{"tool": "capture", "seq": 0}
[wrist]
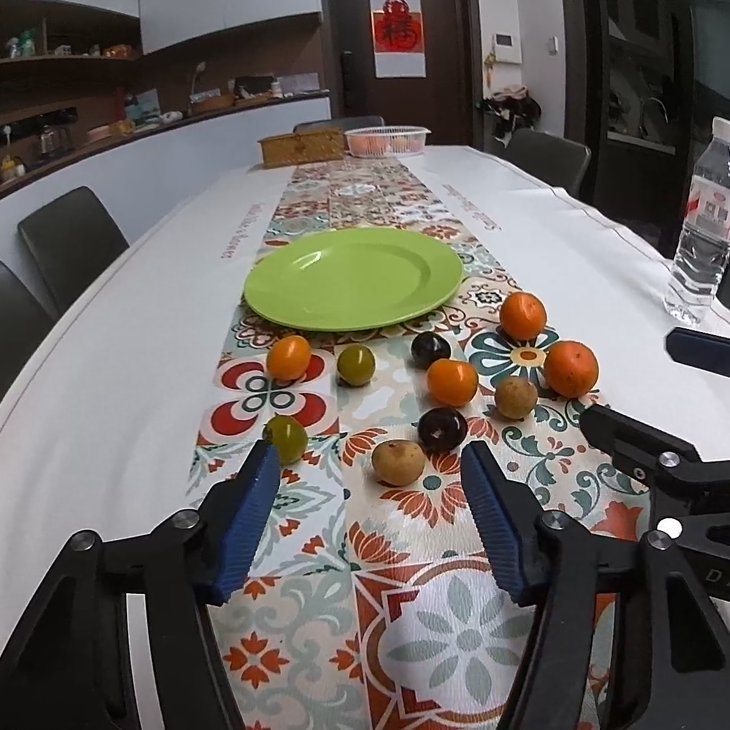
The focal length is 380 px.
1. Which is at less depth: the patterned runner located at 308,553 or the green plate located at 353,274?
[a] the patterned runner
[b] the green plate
[a]
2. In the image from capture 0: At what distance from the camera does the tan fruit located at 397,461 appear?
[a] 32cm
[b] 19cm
[b]
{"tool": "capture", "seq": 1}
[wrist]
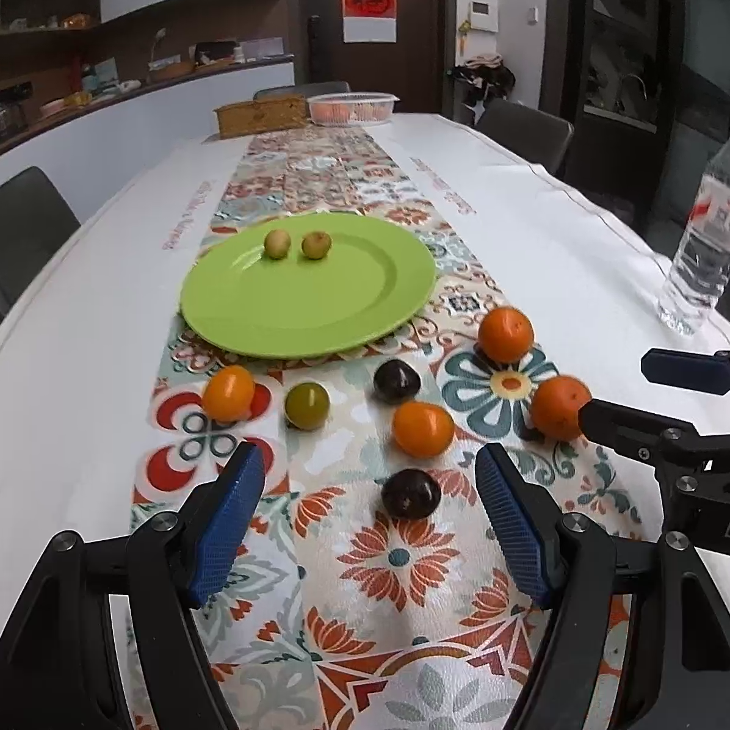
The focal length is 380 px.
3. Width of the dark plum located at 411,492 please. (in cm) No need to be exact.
3cm
